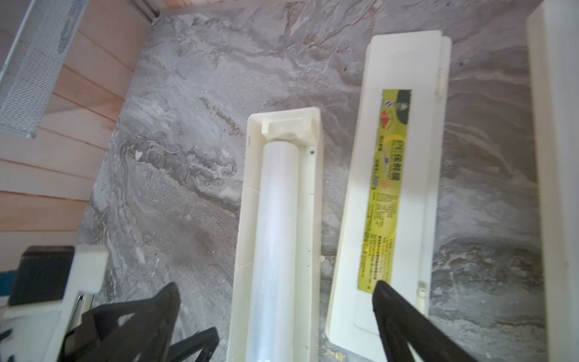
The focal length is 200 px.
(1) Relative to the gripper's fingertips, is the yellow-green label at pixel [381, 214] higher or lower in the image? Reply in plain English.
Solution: In the image, the yellow-green label at pixel [381, 214] appears higher than the gripper's fingertips.
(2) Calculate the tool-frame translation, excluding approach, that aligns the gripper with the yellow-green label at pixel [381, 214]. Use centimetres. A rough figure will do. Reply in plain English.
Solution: Go 12 cm right and 6 cm down.
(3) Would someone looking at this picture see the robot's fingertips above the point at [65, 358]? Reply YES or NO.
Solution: YES.
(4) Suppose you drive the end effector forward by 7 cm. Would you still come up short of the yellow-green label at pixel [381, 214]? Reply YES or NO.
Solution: YES
